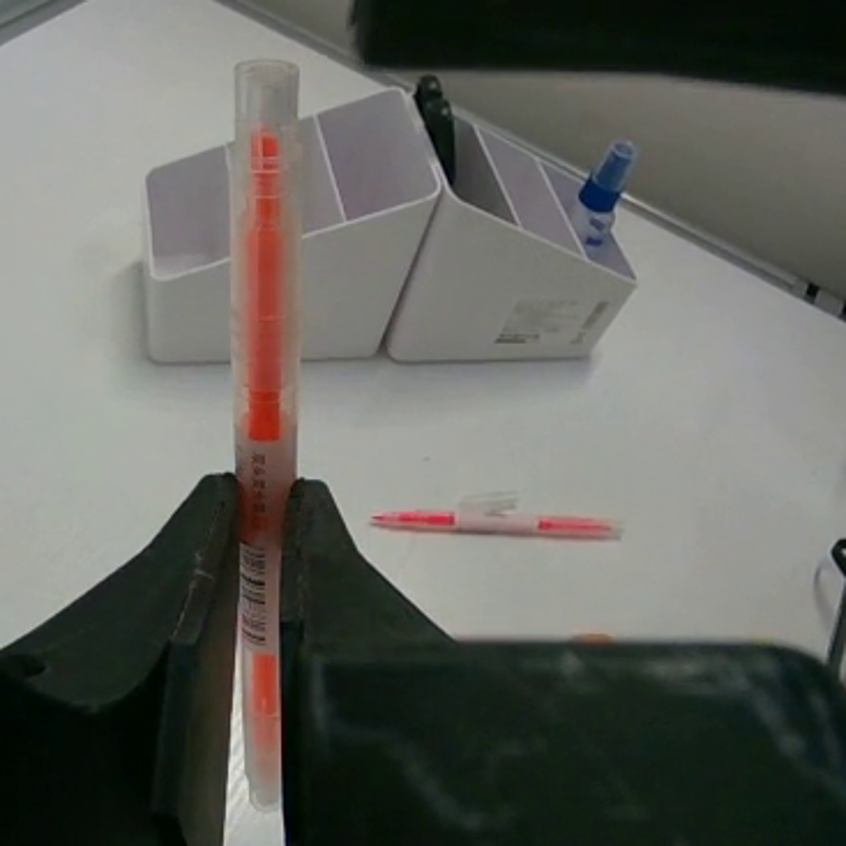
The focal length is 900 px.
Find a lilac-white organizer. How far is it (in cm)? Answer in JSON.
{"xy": [503, 284], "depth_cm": 51.1}
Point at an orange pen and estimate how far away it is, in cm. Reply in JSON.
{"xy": [268, 86], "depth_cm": 10.5}
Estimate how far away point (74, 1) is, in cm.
76.6
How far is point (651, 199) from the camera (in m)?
0.779
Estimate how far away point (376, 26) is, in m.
0.077
